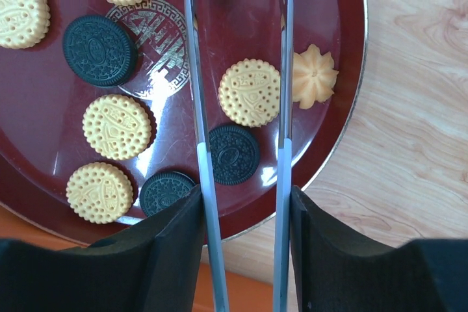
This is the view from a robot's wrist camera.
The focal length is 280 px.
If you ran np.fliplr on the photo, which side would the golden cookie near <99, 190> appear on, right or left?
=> right
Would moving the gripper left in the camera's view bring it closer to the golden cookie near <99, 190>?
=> yes
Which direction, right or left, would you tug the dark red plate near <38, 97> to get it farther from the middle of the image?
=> left
